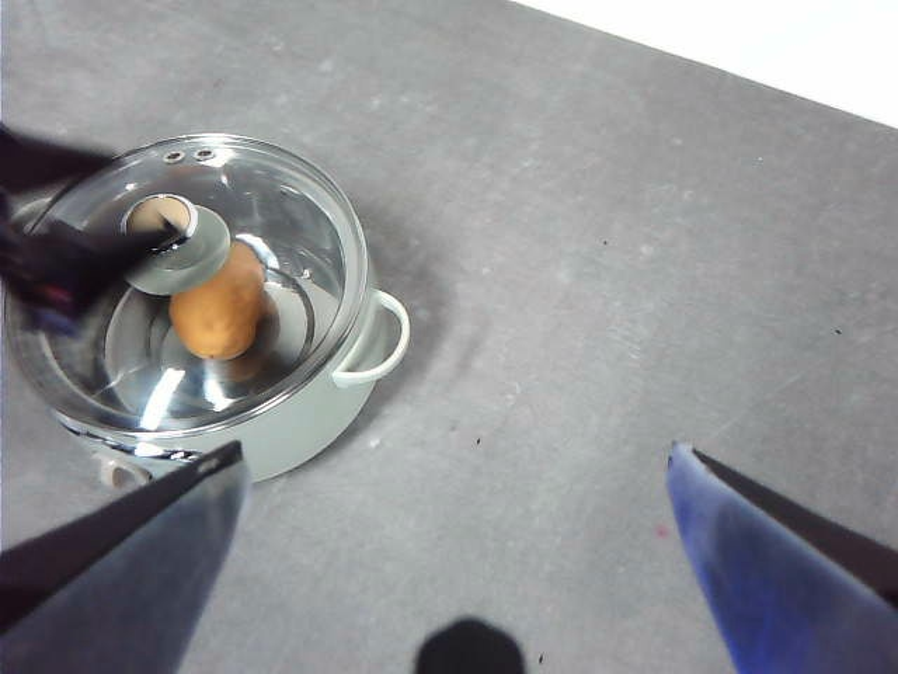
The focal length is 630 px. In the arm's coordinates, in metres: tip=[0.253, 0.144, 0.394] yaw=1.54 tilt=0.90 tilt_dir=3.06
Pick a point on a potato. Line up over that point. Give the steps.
Potato: pixel (216, 315)
Where the gripper would land: (422, 632)
Gap right in the image ≈ -0.158 m
Gap up in the image ≈ 0.196 m
Image right, in the arm's axes = (cos(yaw), sin(yaw)) = (cos(1.54), sin(1.54)) = (0.031, 1.000)
Image up, in the arm's axes = (-sin(yaw), cos(yaw)) = (-1.000, 0.031)
Move = gap right × image right + gap up × image up = -0.158 × (0.031, 1.000) + 0.196 × (-1.000, 0.031) = (-0.201, -0.152) m
New position = tip + move = (0.253, 0.144) + (-0.201, -0.152) = (0.052, -0.008) m
Length of the move = √((-0.201)² + (-0.152)²) = 0.252 m
Already lined up (within 0.02 m)? 0.252 ≥ 0.02, so no
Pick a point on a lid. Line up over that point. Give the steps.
Lid: pixel (229, 190)
Where the gripper would land: (422, 632)
Gap right in the image ≈ -0.162 m
Gap up in the image ≈ 0.295 m
Image right, in the arm's axes = (cos(yaw), sin(yaw)) = (cos(1.54), sin(1.54)) = (0.031, 1.000)
Image up, in the arm's axes = (-sin(yaw), cos(yaw)) = (-1.000, 0.031)
Move = gap right × image right + gap up × image up = -0.162 × (0.031, 1.000) + 0.295 × (-1.000, 0.031) = (-0.300, -0.153) m
New position = tip + move = (0.253, 0.144) + (-0.300, -0.153) = (-0.047, -0.009) m
Length of the move = √((-0.300)² + (-0.153)²) = 0.337 m
Already lined up (within 0.02 m)? 0.337 ≥ 0.02, so no
